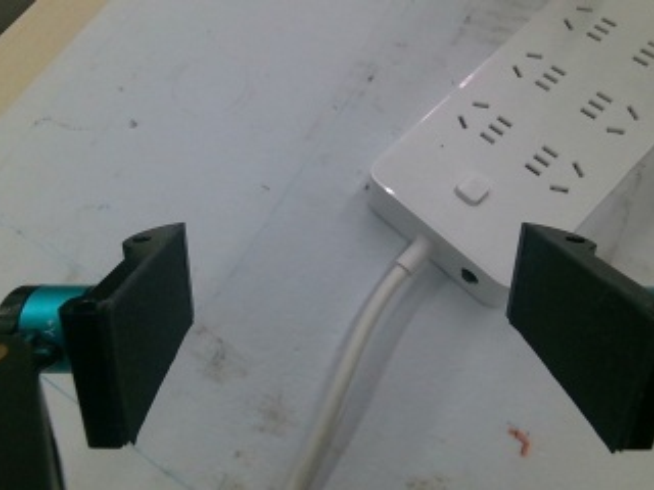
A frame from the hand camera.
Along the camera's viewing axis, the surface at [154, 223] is 0.242 m out.
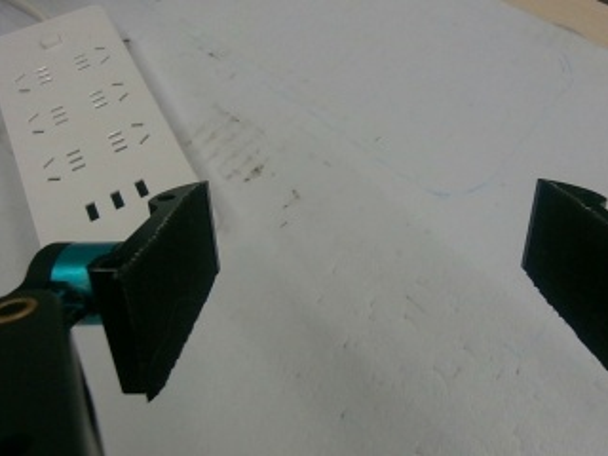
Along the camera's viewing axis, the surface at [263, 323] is 0.218 m out.
